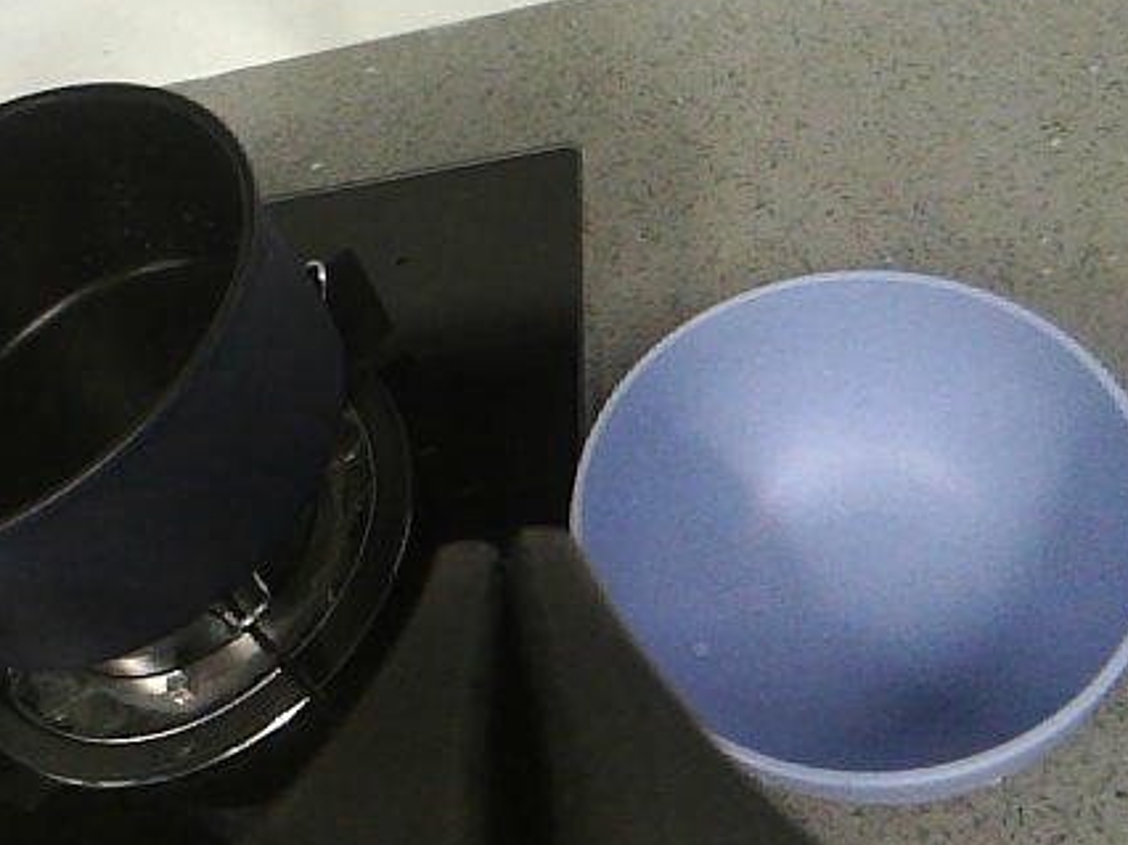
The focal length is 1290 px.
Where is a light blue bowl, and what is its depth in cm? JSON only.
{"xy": [872, 517], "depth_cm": 40.2}
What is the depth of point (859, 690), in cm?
37.4
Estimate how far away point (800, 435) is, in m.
0.415
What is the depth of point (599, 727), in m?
0.081
